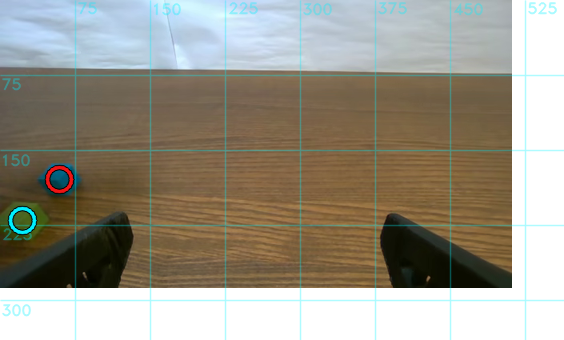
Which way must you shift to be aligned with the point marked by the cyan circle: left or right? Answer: Left.
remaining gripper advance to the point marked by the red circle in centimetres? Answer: 16.8 cm.
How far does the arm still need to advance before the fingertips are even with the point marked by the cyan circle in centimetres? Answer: 10.9 cm.
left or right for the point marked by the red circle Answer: Left.
